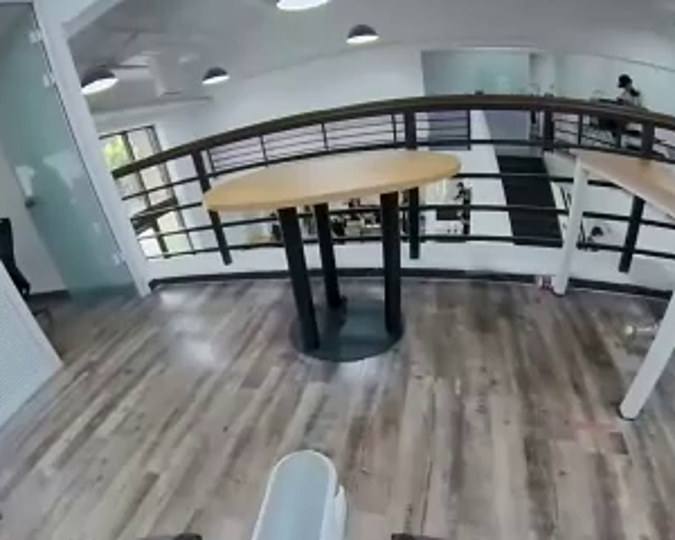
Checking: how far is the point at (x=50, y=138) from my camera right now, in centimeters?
Roughly 200cm.
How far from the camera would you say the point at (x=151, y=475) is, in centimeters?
Roughly 94cm.
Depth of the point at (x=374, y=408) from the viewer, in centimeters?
Roughly 116cm.
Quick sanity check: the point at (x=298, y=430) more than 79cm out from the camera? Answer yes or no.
Yes.
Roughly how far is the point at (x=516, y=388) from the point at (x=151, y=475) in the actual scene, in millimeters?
Roughly 1404mm.
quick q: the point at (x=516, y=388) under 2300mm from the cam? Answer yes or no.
Yes.
